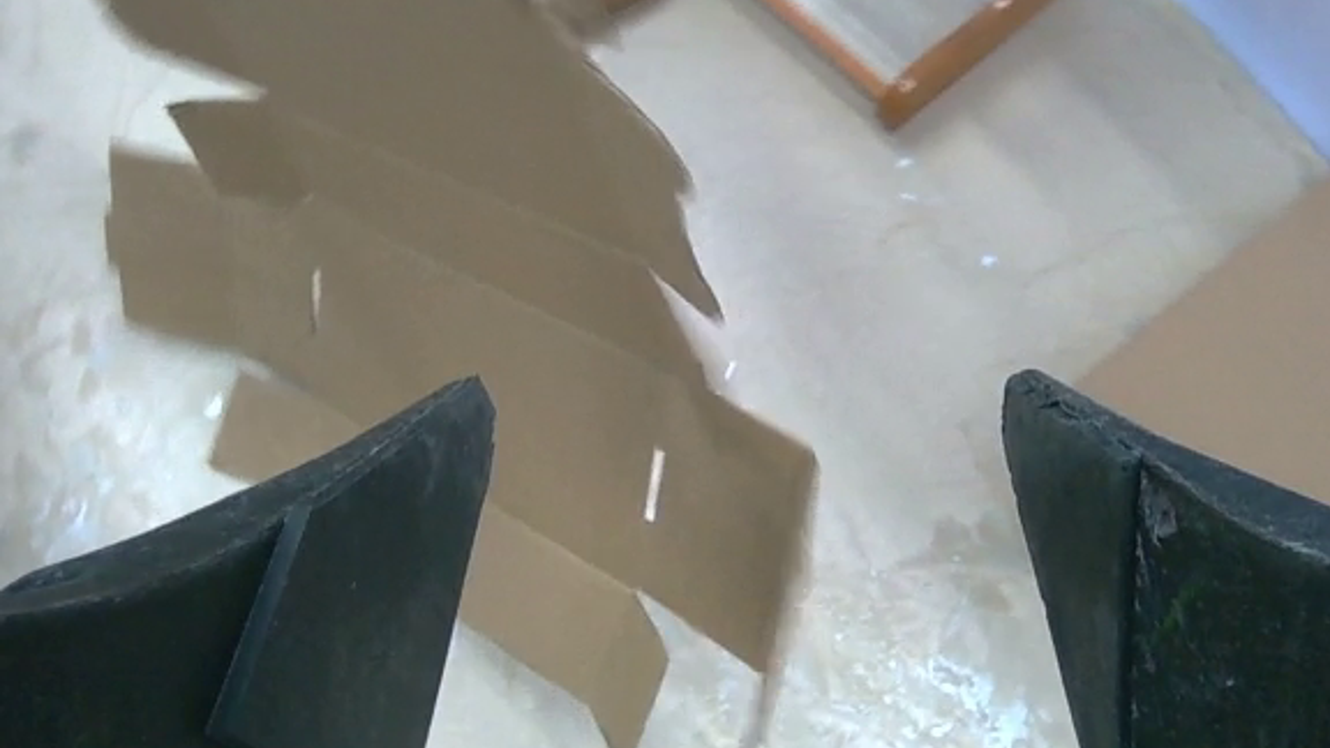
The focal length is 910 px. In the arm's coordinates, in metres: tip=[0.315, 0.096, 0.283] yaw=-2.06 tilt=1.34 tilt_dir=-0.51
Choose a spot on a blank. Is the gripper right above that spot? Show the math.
Blank: at (416, 123)
Spot straight below the gripper: (713, 560)
Offset right in the image: about -0.089 m
Offset up in the image: about 0.106 m
Image right, in the arm's axes = (cos(yaw), sin(yaw)) = (cos(-2.06), sin(-2.06)) = (-0.470, -0.883)
Image up, in the arm's axes = (-sin(yaw), cos(yaw)) = (0.883, -0.470)
Move = offset right * image right + offset up * image up = -0.089 * (-0.470, -0.883) + 0.106 * (0.883, -0.470) = (0.135, 0.029) m
Goal = tip + move = (0.315, 0.096) + (0.135, 0.029) = (0.450, 0.125) m
Distance to move = sqrt(0.135^2 + 0.029^2) = 0.138 m
Lined up (within 0.02 m)? 0.138 >= 0.02, so no
